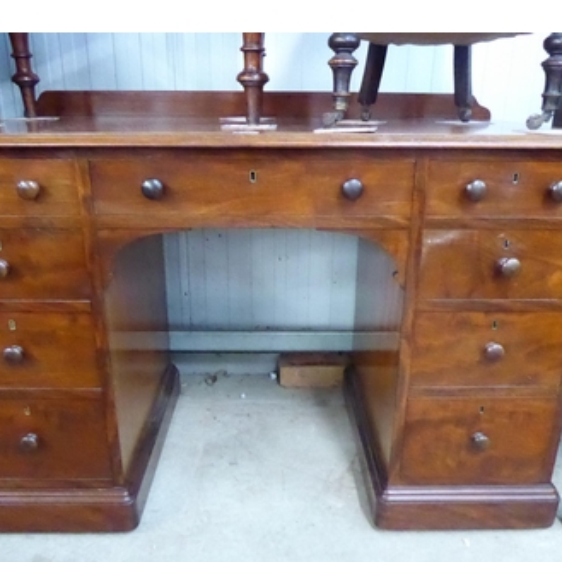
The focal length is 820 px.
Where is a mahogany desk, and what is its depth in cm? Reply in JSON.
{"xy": [101, 327], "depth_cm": 140.1}
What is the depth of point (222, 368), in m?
2.137
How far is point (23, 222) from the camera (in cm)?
132.6
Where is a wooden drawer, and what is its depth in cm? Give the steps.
Position in the image: (255, 188)
Endpoints: (94, 188), (412, 188)
Span in the image = 412 - 94 = 318 px
Actual span ~ 50.6 cm
Depth = focal length * actual span / span in the image = 820 * 50.6 / 318 = 130.5 cm
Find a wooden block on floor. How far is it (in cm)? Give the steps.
Position in the image: (311, 369)
Endpoints: (279, 371), (345, 366)
Span in the image = sqrt((345 - 279)**2 + (371 - 366)**2) = 66 px
Actual span ~ 16.5 cm
Depth = focal length * actual span / span in the image = 820 * 16.5 / 66 = 205.0 cm
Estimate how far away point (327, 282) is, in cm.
203.7
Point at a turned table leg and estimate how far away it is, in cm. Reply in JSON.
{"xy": [554, 76], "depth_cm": 138.9}
